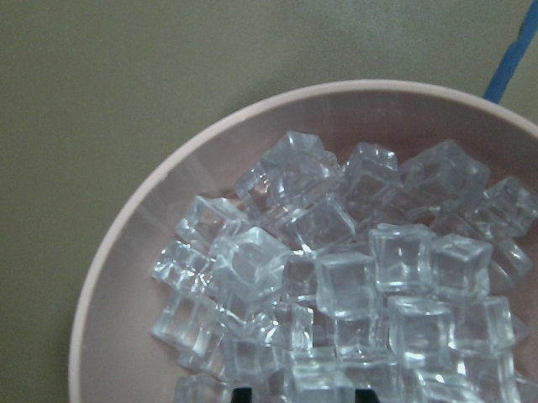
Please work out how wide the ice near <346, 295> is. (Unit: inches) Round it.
1 in
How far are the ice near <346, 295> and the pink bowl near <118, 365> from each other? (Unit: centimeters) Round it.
10 cm
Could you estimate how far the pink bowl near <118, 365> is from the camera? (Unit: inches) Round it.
6 in
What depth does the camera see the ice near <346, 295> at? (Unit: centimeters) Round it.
16 cm
